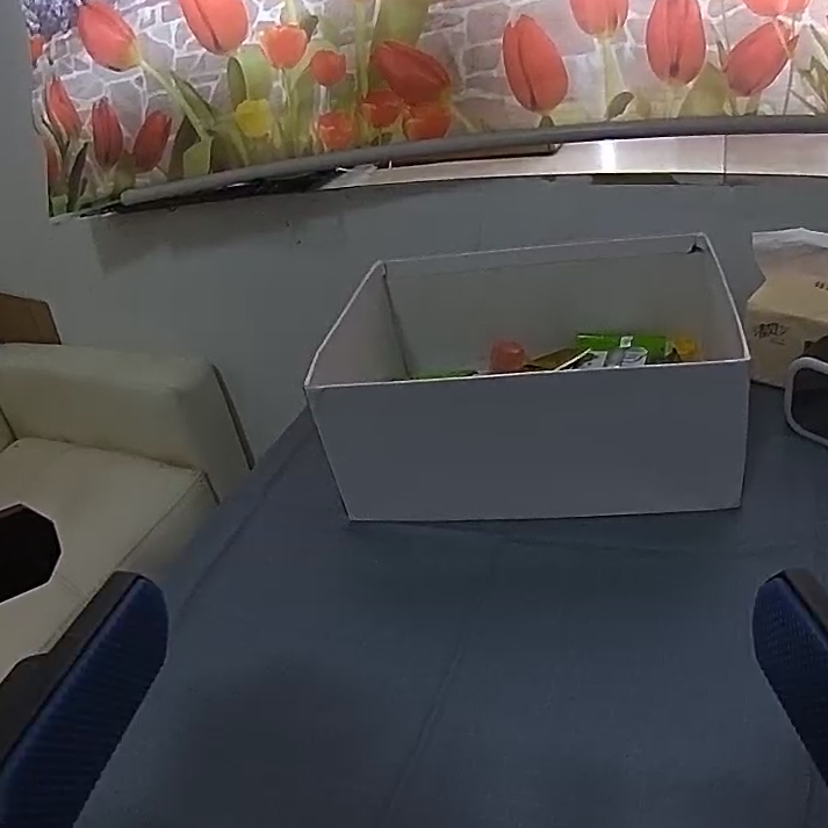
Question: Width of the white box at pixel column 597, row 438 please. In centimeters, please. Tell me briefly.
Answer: Measured across, the white box at pixel column 597, row 438 comes to 27.8 cm.

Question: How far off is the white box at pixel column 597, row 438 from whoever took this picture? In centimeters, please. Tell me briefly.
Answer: The camera is separated from the white box at pixel column 597, row 438 by 44.5 cm.

